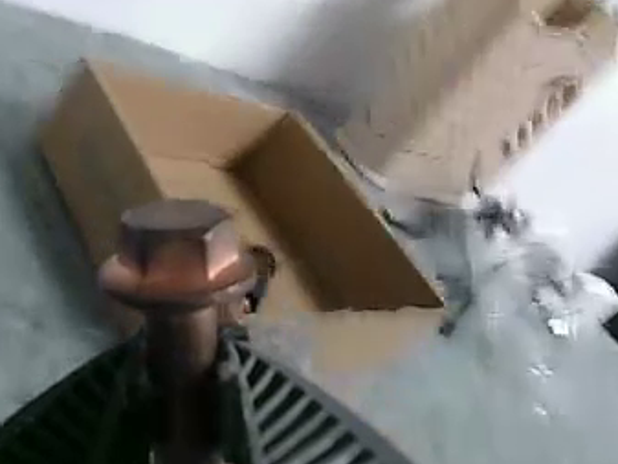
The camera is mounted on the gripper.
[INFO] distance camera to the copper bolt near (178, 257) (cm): 11
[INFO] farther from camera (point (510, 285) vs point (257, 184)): point (510, 285)
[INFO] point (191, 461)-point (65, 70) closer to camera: point (191, 461)
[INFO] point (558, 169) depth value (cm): 103
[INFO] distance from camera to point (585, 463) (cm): 49
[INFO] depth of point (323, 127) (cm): 65
